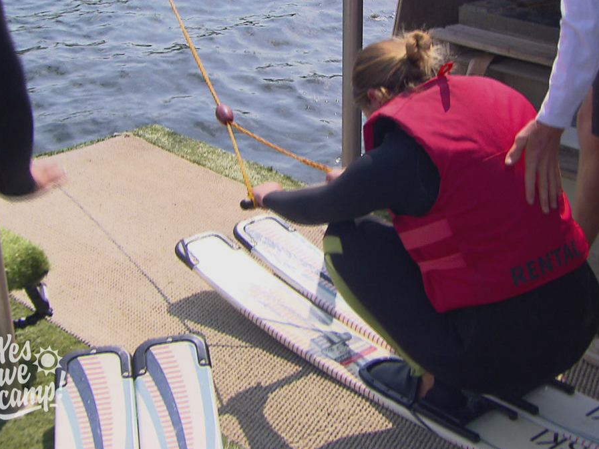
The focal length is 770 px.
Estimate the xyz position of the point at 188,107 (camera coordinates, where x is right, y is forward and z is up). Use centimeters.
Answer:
(-91, 637, 96)

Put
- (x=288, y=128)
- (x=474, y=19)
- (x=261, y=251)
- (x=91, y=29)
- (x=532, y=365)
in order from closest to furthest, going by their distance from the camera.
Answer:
(x=532, y=365), (x=261, y=251), (x=474, y=19), (x=288, y=128), (x=91, y=29)

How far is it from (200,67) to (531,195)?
1.79 meters

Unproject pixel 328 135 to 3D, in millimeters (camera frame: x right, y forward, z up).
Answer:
(217, 5828, 675)

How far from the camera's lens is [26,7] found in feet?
30.2

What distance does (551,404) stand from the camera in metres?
2.23

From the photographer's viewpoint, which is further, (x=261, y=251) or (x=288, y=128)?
(x=288, y=128)

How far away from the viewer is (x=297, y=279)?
2956mm

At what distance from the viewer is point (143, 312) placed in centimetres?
290

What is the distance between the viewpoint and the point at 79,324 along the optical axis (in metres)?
2.82

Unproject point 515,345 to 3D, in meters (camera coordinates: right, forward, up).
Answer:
(0.54, 1.92, -0.30)

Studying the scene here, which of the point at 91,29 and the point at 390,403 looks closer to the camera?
the point at 390,403

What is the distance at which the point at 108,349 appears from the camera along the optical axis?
2441 mm

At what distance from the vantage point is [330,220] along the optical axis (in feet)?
6.66

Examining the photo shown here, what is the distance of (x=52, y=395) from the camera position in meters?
2.42

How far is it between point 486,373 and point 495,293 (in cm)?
23

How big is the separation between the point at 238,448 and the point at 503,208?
1.01m

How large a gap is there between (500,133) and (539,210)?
0.70 ft

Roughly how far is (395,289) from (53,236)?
6.52 feet

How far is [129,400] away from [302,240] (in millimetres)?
1177

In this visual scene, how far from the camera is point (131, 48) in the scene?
313 inches

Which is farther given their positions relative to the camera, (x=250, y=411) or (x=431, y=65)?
(x=250, y=411)

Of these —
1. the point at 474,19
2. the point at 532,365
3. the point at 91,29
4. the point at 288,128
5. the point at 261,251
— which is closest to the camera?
the point at 532,365
